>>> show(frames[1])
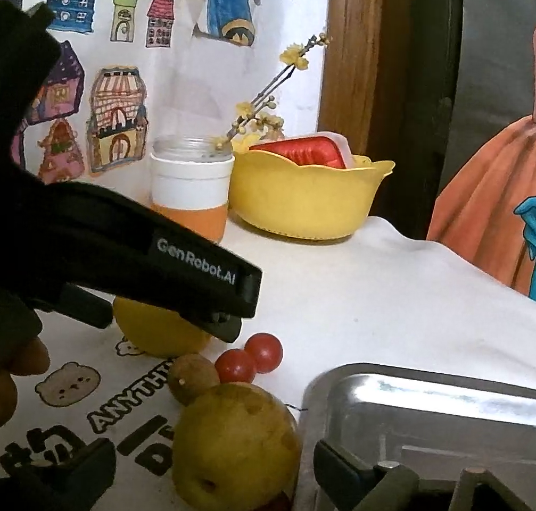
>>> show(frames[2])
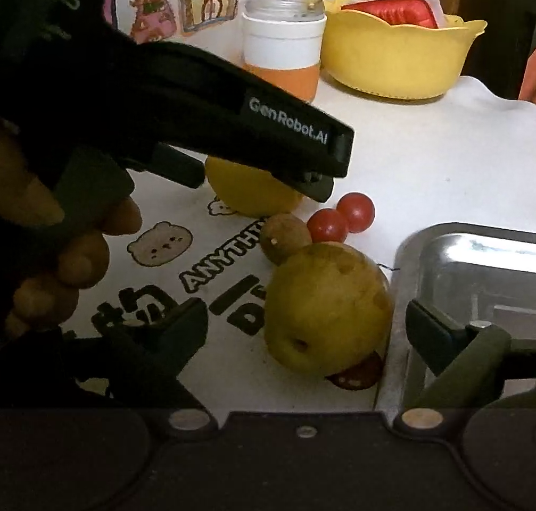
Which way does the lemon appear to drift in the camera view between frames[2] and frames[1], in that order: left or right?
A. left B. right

A

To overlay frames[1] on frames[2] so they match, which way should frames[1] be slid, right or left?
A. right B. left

A

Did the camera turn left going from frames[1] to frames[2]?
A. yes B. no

A

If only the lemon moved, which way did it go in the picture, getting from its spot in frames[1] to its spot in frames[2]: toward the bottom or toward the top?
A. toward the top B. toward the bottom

A

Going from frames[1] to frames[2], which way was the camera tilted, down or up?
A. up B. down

B

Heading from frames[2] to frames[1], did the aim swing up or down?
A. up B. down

A

